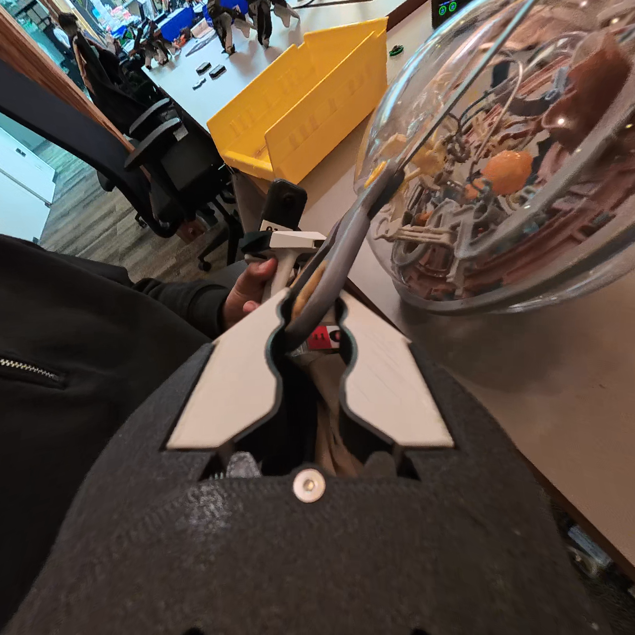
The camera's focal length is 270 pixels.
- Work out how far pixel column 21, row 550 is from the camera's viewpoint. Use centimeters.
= 15.5
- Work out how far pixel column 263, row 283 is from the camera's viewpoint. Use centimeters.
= 26.4
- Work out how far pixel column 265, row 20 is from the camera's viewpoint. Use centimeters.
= 85.3
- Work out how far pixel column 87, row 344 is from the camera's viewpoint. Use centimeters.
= 24.9
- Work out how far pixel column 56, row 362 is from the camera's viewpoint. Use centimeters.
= 22.2
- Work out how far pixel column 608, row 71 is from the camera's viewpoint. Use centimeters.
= 10.8
